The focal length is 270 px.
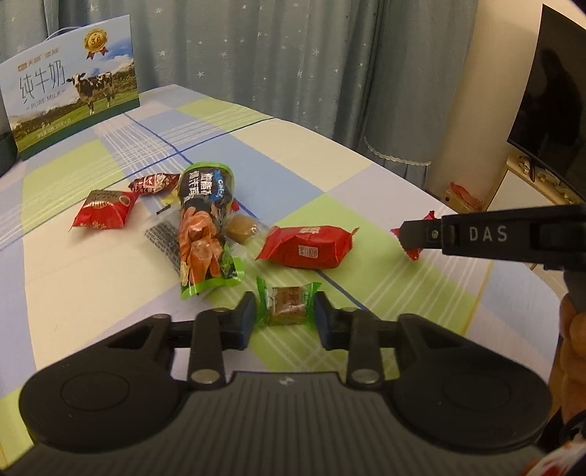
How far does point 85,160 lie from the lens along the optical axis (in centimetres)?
30.2

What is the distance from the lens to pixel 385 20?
2.901ft

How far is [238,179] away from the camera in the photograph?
278mm

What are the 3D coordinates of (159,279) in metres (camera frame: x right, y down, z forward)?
(-0.092, 0.035, 0.183)

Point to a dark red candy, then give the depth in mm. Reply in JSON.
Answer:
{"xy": [154, 182], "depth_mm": 246}

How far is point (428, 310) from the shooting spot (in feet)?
0.572

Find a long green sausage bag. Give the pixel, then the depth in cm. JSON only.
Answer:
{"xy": [205, 230], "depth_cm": 16.0}

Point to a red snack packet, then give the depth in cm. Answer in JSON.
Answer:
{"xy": [308, 246], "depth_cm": 18.1}

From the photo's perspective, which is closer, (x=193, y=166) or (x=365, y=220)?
(x=193, y=166)

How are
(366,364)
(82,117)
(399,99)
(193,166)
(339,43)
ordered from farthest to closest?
(399,99) > (339,43) > (82,117) > (193,166) > (366,364)

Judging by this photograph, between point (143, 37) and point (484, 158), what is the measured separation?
1562mm

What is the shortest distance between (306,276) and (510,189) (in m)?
1.227

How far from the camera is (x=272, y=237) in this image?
0.206 m

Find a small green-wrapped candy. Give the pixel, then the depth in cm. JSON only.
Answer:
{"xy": [288, 302], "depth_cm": 16.2}

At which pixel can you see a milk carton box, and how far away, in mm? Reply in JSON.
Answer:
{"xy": [69, 99], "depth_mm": 337}

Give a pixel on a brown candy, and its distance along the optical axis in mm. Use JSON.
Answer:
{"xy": [239, 227], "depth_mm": 210}

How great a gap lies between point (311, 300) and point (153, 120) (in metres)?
0.409

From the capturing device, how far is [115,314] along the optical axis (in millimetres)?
157

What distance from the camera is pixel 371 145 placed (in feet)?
4.077

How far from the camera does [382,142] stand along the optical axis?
117.5 cm

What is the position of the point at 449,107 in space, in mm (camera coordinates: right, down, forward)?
(744, -569, 991)

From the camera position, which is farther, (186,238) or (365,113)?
(365,113)

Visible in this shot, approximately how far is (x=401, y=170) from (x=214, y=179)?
1207 mm
